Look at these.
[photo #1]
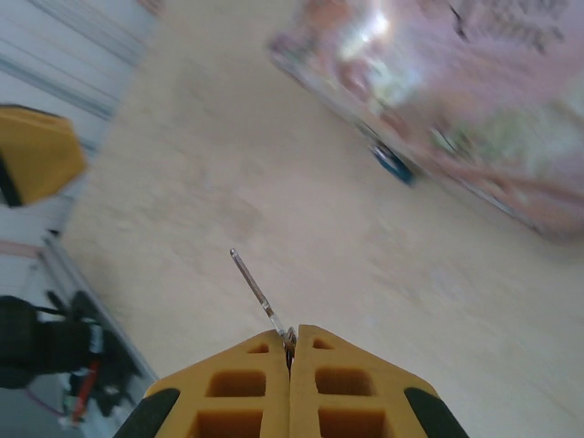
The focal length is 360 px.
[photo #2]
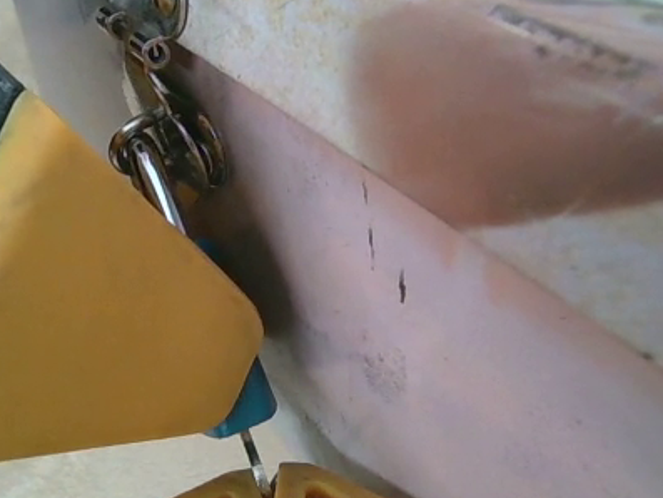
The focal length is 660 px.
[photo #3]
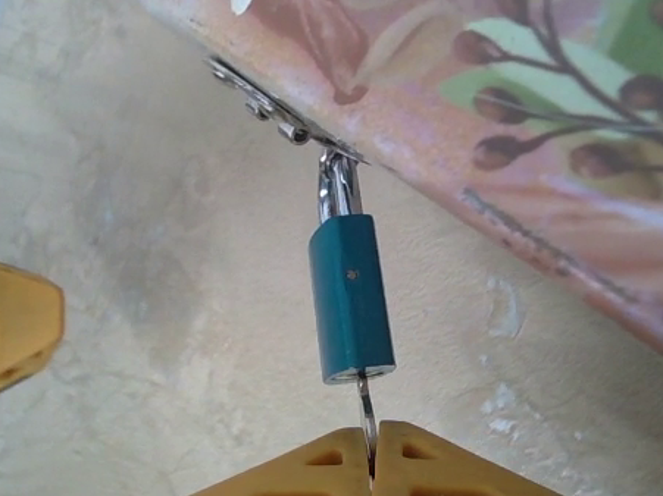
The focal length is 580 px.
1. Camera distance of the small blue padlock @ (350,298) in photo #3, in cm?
8.8 cm.
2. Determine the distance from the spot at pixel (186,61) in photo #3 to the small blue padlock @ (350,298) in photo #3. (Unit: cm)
21.0 cm.
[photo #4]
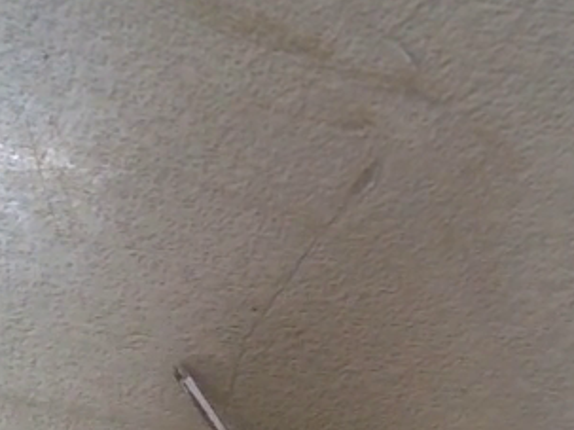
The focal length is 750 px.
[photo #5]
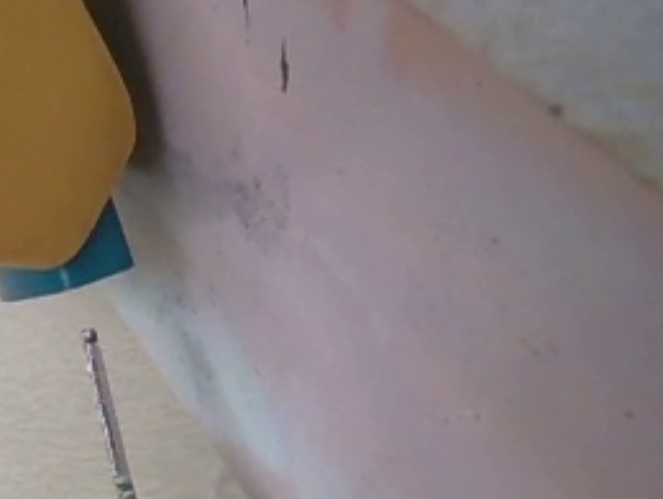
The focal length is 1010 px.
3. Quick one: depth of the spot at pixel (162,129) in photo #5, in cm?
9.3 cm.
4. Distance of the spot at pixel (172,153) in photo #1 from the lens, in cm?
48.7 cm.
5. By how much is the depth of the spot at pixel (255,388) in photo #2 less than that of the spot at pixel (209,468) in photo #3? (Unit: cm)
11.4 cm.
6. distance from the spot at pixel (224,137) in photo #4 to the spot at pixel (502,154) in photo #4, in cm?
2.4 cm.
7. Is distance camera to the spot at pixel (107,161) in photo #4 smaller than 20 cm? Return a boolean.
True
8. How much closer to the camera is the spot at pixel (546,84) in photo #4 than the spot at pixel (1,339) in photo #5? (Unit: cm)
12.5 cm.
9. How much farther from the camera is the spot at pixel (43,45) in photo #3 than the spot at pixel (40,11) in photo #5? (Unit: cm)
34.2 cm.
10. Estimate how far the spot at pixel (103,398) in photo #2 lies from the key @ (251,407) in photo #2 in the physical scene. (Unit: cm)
2.7 cm.
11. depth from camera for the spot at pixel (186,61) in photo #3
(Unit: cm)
26.4 cm.
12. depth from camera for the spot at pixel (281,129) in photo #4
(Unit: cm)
6.6 cm.
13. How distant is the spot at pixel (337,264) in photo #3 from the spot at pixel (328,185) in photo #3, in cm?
1.5 cm.
